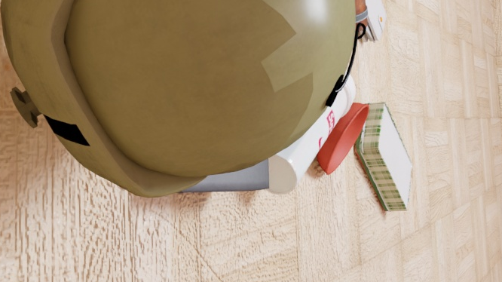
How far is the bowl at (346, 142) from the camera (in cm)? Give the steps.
Edge pixels: (367, 104), (324, 172)
True span across the view ~ 12.2 cm
Span in pixels = sqrt((367 - 324)**2 + (172 - 104)**2) = 80 px
Focal length ~ 690 px
Distance = focal length * true span / span in pixels = 690 * 12.2 / 80 = 105.2 cm
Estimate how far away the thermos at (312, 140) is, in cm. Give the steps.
Edge pixels: (349, 77), (269, 191)
True span across the view ~ 18.3 cm
Span in pixels = sqrt((349 - 269)**2 + (191 - 77)**2) = 139 px
Distance = focal length * true span / span in pixels = 690 * 18.3 / 139 = 90.8 cm
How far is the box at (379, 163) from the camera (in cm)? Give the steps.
Edge pixels: (366, 116), (406, 207)
True span across the view ~ 18.4 cm
Span in pixels = sqrt((406 - 366)**2 + (207 - 116)**2) = 99 px
Distance = focal length * true span / span in pixels = 690 * 18.4 / 99 = 128.2 cm
